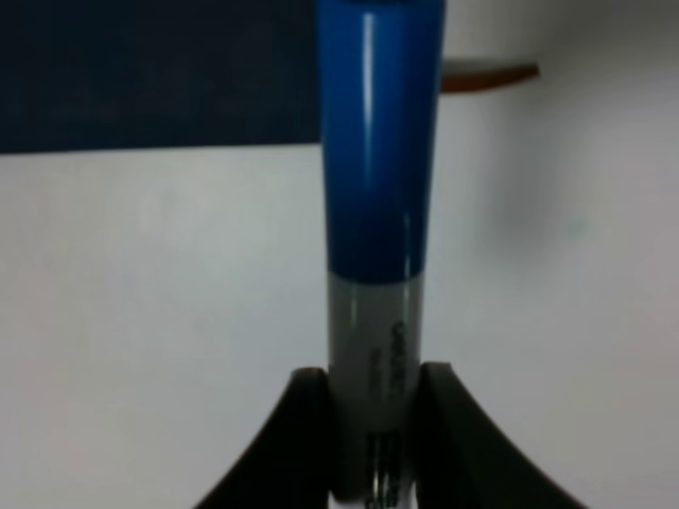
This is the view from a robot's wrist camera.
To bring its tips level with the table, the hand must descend 0.131 m.
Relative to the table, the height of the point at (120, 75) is 0.015 m.
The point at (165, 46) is 0.016 m above the table.
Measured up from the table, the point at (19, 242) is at 0.000 m.
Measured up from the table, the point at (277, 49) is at 0.015 m.
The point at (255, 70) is 0.015 m above the table.
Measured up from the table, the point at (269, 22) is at 0.016 m.
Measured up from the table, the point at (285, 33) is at 0.016 m.
